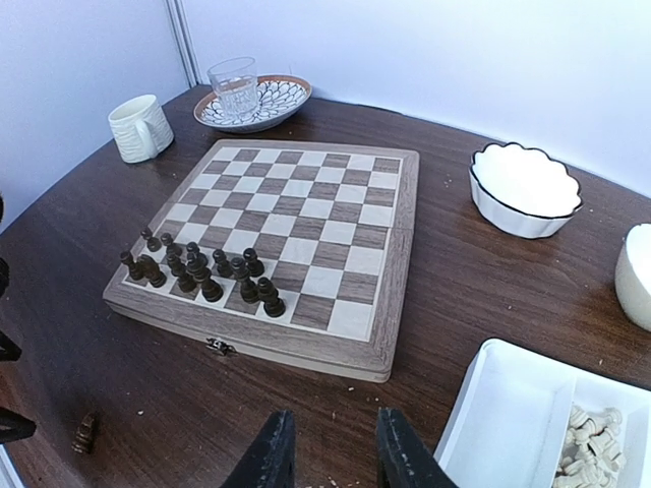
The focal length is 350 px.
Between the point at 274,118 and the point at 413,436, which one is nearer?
the point at 413,436

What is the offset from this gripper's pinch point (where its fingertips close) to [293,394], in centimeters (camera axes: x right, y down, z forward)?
(-3.1, 6.5, 15.9)

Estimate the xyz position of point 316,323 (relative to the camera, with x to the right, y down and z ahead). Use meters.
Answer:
(-0.011, 0.065, 0.267)

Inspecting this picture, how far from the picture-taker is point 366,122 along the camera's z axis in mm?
526

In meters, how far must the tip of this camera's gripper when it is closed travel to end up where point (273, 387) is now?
0.182

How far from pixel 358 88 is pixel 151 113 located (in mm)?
361

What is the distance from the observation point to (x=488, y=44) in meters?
0.409

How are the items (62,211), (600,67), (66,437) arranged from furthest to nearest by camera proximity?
(62,211) → (600,67) → (66,437)

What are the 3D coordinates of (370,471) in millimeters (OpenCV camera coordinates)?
(29, 163, 207)

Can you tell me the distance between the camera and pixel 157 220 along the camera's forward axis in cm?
36.7

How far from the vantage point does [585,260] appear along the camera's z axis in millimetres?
311

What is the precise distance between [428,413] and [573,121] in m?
0.459

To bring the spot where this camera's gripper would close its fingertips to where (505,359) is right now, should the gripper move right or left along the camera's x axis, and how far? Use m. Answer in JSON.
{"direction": "right", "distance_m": 0.130}

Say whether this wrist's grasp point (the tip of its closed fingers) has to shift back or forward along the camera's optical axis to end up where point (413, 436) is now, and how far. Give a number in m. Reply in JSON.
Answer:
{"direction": "back", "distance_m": 0.019}

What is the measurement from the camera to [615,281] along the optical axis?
10.38 inches

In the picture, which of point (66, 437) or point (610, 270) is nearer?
point (66, 437)

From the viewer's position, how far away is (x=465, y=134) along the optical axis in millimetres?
490

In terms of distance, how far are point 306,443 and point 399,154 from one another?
0.337m

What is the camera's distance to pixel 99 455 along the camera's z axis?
21.0 centimetres

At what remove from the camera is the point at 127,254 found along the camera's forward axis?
11.45 inches

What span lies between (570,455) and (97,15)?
0.954 metres

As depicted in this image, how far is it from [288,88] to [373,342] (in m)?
0.506

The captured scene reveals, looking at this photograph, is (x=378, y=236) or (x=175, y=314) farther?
(x=378, y=236)

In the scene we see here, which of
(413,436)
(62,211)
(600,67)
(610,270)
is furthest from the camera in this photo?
(62,211)

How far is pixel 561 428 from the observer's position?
0.184 meters

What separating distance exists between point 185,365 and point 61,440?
0.155 meters

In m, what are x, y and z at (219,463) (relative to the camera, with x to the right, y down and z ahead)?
(-0.084, 0.167, 0.214)
